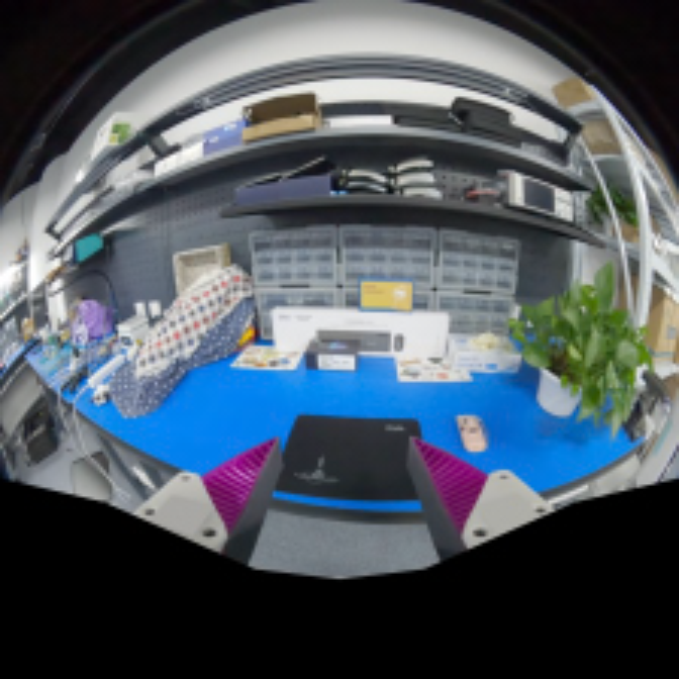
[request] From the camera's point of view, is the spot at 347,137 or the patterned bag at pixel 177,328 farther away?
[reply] the patterned bag at pixel 177,328
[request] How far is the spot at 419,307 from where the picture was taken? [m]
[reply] approx. 0.798 meters
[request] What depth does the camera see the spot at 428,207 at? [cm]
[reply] approx. 58.2 centimeters
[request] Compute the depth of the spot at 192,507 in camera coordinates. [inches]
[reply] approx. 2.8 inches
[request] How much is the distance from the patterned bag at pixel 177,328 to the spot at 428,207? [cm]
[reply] approx. 79.0 centimeters
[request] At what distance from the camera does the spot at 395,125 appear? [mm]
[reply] approx. 545 millimeters
